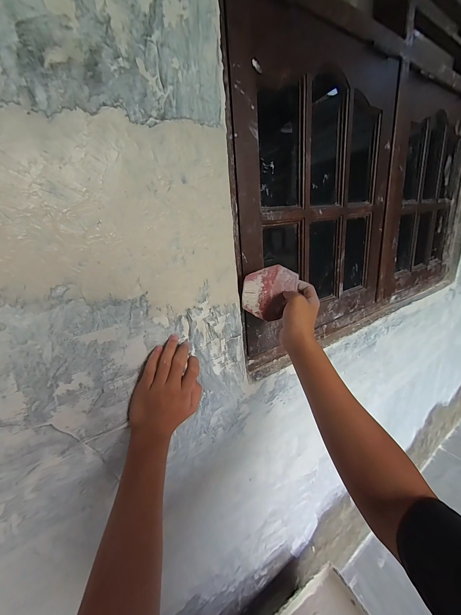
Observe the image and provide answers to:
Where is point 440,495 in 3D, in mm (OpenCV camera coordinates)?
(1117, 999, 1336)

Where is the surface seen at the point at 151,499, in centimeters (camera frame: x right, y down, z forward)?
(-9.0, 21.8, 28.6)

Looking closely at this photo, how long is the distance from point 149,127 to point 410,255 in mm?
885

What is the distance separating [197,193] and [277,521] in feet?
2.698

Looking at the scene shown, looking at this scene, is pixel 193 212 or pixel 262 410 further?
pixel 262 410

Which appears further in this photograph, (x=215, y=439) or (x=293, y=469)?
(x=293, y=469)

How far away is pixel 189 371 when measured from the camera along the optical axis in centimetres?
35.7

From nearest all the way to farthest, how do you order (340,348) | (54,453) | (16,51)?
(16,51) < (54,453) < (340,348)

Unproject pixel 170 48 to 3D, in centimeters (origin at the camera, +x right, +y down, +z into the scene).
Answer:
(-7.1, -30.5, 29.7)

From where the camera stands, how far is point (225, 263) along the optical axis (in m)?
0.410

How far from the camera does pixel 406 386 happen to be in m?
0.999

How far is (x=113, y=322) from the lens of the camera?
0.330 meters

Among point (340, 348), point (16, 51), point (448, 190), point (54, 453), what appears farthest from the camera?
point (448, 190)

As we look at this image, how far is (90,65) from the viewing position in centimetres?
26.0

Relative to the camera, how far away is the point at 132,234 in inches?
12.65

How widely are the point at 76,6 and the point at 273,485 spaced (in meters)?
0.875

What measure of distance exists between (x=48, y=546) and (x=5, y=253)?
0.396 m

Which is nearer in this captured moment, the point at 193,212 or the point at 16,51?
the point at 16,51

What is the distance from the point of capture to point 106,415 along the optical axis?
13.83 inches

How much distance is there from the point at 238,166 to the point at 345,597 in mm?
1075

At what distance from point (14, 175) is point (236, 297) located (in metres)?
0.315

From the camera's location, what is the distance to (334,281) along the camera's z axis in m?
0.649

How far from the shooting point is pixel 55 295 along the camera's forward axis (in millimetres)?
288
